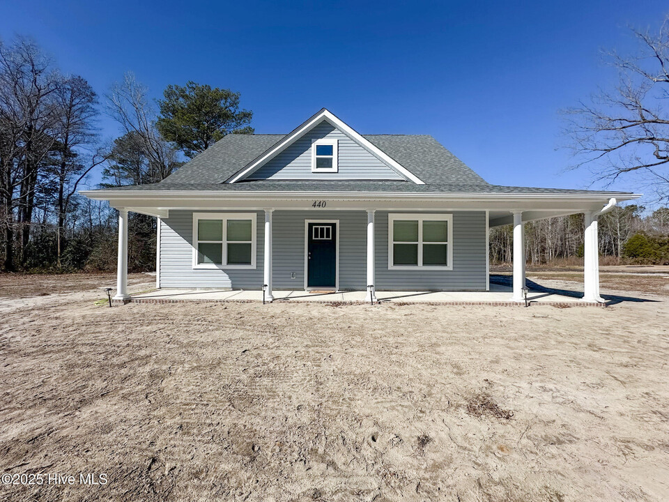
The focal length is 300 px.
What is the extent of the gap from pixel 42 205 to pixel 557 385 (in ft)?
93.7

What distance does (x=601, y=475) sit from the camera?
213 cm

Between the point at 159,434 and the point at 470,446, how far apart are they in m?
2.57

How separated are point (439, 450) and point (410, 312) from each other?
16.2 ft

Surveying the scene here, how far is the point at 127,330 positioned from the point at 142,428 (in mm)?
3712

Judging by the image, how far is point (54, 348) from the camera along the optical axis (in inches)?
182

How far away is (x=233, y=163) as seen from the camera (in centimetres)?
1147

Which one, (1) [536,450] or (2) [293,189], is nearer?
(1) [536,450]

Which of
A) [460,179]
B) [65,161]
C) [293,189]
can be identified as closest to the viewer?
[293,189]

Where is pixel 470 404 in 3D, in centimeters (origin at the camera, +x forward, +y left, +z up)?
(310, -140, -158)

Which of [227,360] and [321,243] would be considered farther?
[321,243]

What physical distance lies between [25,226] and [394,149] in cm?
2127

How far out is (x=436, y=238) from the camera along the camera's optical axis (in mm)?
9883

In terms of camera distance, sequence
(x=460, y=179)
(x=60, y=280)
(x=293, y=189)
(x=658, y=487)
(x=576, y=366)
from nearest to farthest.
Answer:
(x=658, y=487), (x=576, y=366), (x=293, y=189), (x=460, y=179), (x=60, y=280)

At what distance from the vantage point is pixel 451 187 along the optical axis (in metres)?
8.68

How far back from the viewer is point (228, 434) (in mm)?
2553

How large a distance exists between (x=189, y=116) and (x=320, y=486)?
2566 centimetres

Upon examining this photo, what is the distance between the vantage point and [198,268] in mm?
9883

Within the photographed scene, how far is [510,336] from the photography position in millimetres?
5379

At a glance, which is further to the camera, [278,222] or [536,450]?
[278,222]

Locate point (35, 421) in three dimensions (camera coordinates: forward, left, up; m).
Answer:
(2.72, 2.71, -1.55)

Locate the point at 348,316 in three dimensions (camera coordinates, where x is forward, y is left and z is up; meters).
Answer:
(6.71, -0.32, -1.47)

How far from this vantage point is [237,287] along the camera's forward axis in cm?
990
